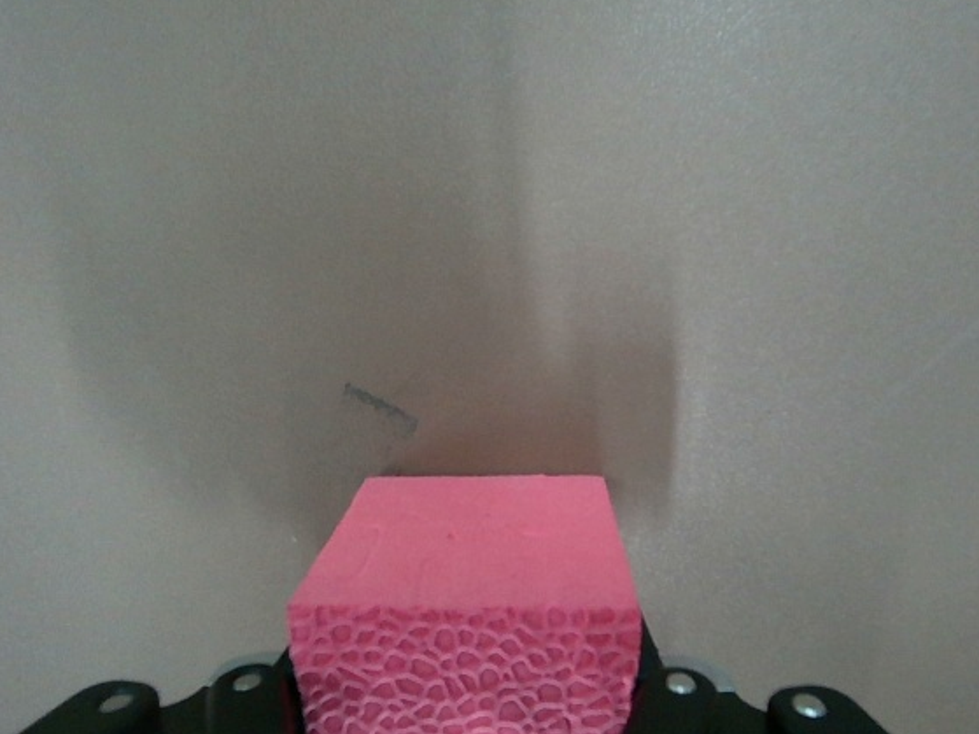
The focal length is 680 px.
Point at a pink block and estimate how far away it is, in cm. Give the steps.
Position in the image: (466, 624)
Edges: (291, 638), (640, 638)
Span in pixels = 640 - 291 = 349 px
Physical span: about 5.8 cm
Depth = focal length * physical span / span in pixels = 680 * 5.8 / 349 = 11.3 cm
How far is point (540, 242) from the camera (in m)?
0.16
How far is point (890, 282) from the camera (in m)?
0.16
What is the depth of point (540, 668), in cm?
11.3
